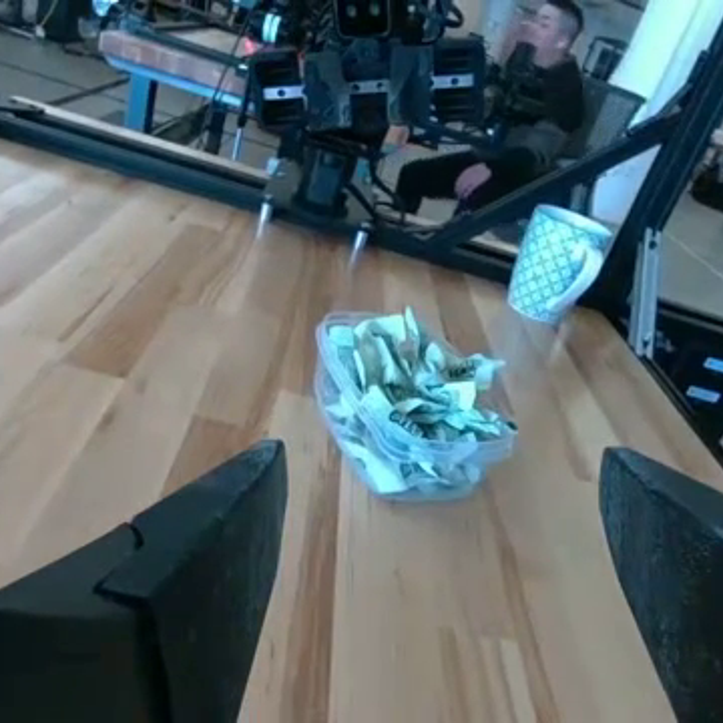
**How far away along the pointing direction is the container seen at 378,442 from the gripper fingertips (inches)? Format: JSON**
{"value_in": 8.7}

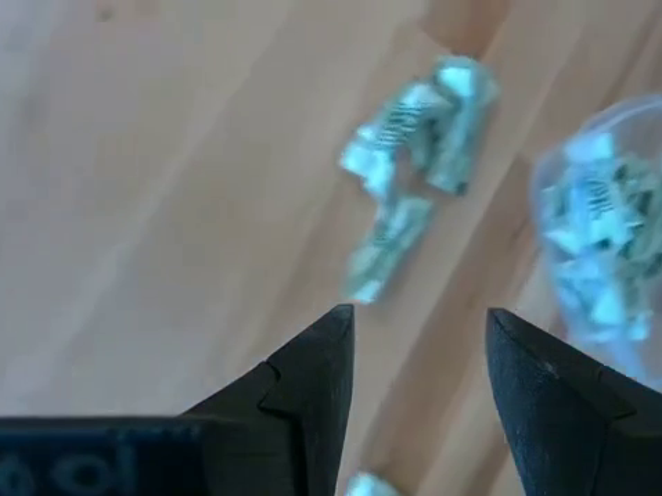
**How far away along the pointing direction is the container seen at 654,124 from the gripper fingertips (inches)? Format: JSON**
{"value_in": 7.7}

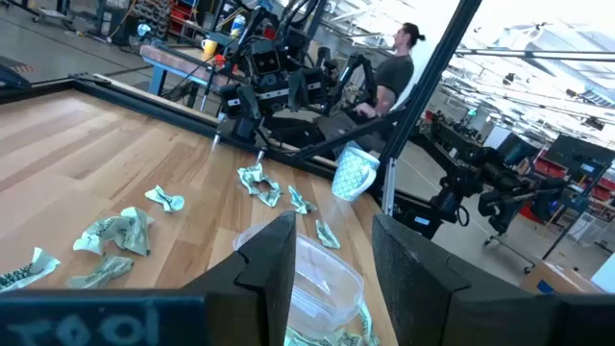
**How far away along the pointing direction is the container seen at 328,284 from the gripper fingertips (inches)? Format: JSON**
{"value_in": 7.9}

